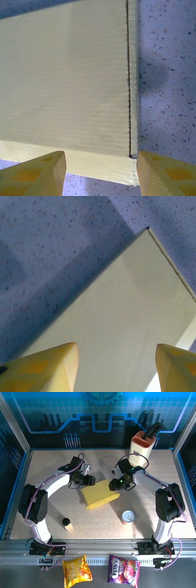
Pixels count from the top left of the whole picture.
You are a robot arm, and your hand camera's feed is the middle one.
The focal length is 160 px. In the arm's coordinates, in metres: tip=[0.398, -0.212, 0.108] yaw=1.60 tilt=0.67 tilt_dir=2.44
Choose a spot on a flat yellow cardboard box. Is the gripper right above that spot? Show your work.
Flat yellow cardboard box: pixel (127, 318)
Spot straight below the gripper: (86, 331)
Offset right in the image ≈ 0.044 m
Offset up in the image ≈ 0.009 m
Image right, in the arm's axes = (cos(yaw), sin(yaw)) = (cos(1.60), sin(1.60)) = (-0.029, 1.000)
Image up, in the arm's axes = (-sin(yaw), cos(yaw)) = (-1.000, -0.029)
Move = offset right * image right + offset up * image up = 0.044 * (-0.029, 1.000) + 0.009 * (-1.000, -0.029) = (-0.010, 0.044) m
Goal = tip + move = (0.398, -0.212) + (-0.010, 0.044) = (0.388, -0.168) m
Length of the move = sqrt((-0.010)^2 + 0.044^2) = 0.045 m
Lined up (within 0.02 m)? 0.045 >= 0.02, so no
